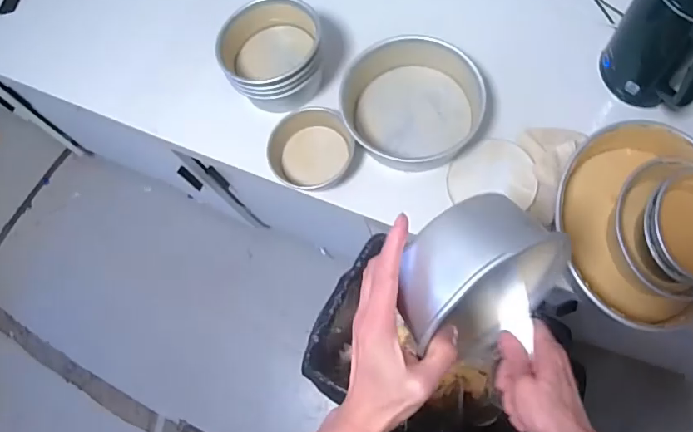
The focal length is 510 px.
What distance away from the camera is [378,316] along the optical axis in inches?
15.20

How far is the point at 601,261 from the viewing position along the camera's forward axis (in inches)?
27.54

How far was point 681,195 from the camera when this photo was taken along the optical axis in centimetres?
64.3

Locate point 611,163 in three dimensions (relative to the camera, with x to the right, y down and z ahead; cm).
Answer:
(42.3, -8.5, 74.1)

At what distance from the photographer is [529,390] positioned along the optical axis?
420mm

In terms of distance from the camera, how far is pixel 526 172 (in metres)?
0.729

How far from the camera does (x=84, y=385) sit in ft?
5.185

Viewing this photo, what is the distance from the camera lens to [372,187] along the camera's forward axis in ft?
2.611

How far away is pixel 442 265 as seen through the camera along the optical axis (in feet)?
1.303

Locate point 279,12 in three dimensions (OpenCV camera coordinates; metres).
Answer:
(-0.123, -0.353, 0.839)

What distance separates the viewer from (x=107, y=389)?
61.97 inches

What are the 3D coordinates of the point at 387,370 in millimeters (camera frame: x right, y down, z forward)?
(29, 117, 374)
